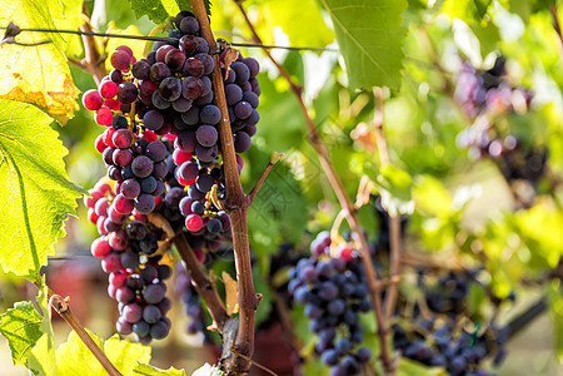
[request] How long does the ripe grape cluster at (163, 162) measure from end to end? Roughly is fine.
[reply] 20 centimeters
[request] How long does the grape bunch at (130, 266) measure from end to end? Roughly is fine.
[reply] 12 centimeters
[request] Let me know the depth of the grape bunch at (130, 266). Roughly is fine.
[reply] 63 centimeters
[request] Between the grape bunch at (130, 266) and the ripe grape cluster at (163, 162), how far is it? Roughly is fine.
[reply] 8 centimeters
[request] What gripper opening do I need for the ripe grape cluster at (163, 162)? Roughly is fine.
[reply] 9 centimeters
